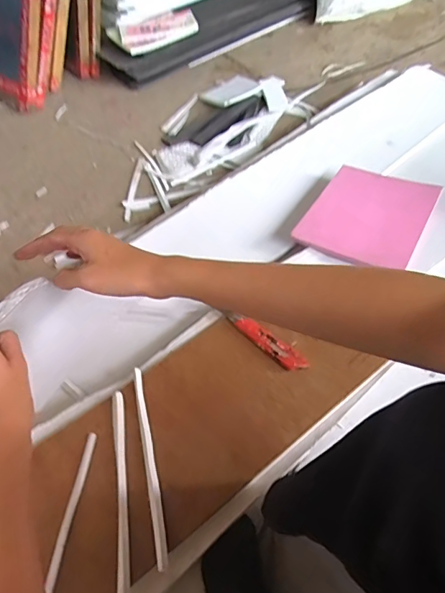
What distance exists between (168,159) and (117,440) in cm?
81.4

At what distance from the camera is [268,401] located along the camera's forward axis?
2.212ft

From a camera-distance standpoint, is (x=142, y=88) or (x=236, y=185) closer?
(x=236, y=185)

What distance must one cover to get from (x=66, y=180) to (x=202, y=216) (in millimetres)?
473

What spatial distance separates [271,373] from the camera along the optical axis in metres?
0.694

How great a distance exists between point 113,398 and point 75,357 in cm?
11.9

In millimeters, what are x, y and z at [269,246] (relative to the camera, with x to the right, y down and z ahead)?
(97, -107, 917)

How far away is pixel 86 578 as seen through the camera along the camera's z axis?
1.860 ft

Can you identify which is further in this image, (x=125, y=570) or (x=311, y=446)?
(x=311, y=446)

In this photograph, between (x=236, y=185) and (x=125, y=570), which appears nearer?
(x=125, y=570)

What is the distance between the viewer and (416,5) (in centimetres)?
170.1

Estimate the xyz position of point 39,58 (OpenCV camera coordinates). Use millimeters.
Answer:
(-582, -759, 1335)

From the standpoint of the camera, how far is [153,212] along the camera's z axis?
3.636ft

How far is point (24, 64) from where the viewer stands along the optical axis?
132.5cm

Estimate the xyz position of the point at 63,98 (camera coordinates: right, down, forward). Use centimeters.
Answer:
(-53.9, -67.2, 143.4)

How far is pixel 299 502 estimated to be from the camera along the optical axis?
560 millimetres

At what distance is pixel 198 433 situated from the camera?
64.9 centimetres

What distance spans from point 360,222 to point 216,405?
481 millimetres

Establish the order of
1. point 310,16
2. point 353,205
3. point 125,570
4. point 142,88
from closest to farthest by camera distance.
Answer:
point 125,570 → point 353,205 → point 142,88 → point 310,16

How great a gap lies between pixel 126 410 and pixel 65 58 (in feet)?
4.314

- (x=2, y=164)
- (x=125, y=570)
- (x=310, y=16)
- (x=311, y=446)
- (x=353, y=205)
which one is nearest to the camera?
(x=125, y=570)

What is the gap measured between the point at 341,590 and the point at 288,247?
55.4 centimetres

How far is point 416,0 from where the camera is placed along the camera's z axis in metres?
1.706
